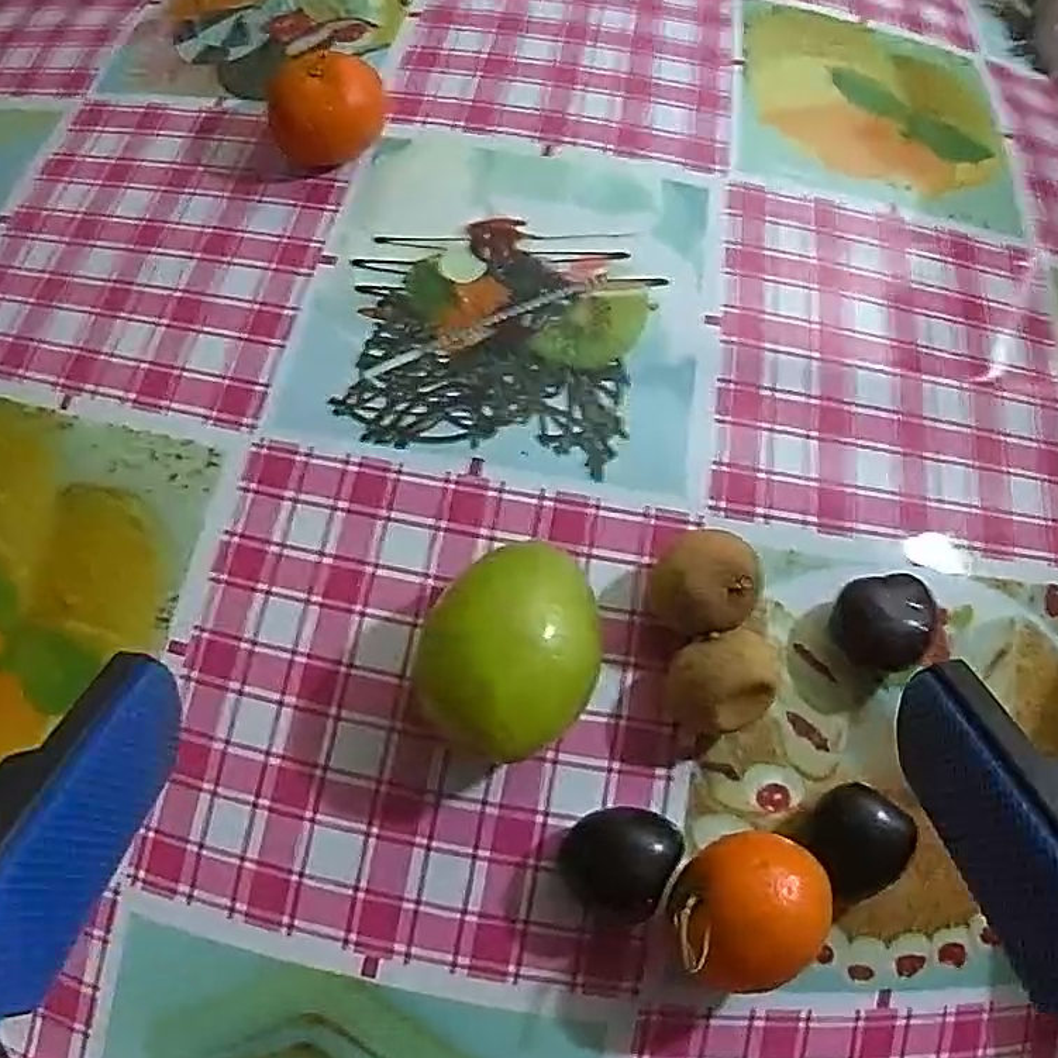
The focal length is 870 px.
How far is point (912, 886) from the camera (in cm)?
17.6
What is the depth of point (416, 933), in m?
0.168
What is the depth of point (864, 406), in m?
0.242
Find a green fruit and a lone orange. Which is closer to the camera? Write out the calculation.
Green fruit: at (509, 650), depth ≈ 16.9 cm
Lone orange: at (326, 107), depth ≈ 25.5 cm
Depths: 16.9 < 25.5
Closer: green fruit
